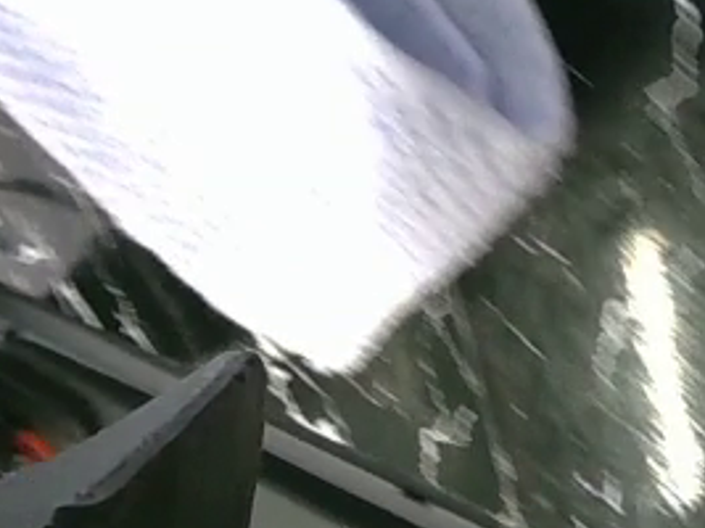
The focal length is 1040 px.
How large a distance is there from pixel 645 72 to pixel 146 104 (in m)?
0.110

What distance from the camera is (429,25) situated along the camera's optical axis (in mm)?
154

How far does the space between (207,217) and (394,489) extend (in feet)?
0.345

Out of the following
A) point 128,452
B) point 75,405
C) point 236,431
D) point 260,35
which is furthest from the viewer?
point 75,405

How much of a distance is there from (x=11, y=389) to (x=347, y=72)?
0.364 m

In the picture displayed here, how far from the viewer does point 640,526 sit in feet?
0.696

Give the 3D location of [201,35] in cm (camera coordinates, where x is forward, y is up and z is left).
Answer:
(18.9, 4.1, 2.6)

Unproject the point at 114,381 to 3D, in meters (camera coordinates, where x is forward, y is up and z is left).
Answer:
(0.408, -0.044, 0.088)

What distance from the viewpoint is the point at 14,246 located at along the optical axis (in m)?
0.393

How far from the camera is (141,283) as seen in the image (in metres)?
0.328

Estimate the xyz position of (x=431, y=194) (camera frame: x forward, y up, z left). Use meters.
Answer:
(0.166, 0.011, -0.013)

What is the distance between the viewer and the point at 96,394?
42.5cm

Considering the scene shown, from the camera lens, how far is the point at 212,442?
127mm

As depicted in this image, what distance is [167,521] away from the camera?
11.1cm

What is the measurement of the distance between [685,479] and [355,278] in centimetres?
7.4

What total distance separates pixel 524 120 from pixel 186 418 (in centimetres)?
6.4

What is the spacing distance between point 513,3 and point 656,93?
0.080 ft

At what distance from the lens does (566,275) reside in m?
0.182

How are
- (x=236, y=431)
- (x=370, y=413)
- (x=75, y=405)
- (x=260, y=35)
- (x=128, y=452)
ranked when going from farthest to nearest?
(x=75, y=405)
(x=370, y=413)
(x=260, y=35)
(x=236, y=431)
(x=128, y=452)

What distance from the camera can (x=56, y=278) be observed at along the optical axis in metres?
0.382

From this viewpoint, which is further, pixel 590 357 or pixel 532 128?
pixel 590 357

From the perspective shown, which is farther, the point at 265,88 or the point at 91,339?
the point at 91,339

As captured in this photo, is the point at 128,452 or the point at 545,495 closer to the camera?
the point at 128,452
